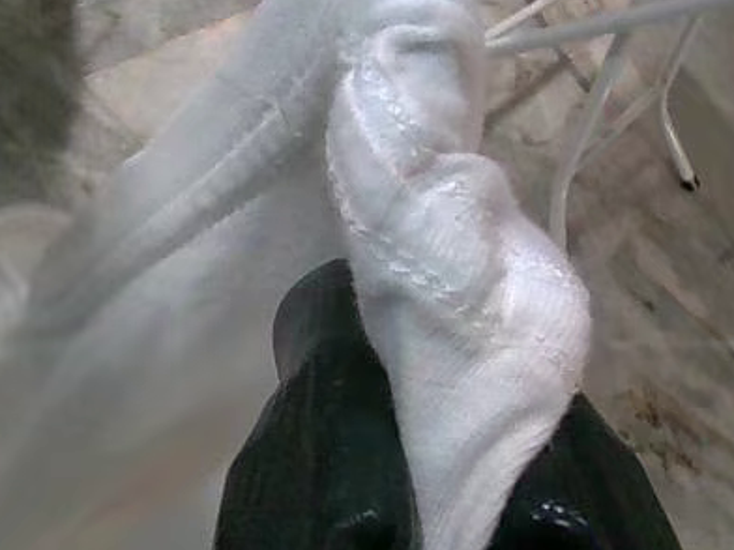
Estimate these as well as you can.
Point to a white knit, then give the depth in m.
(442, 242), 0.063 metres
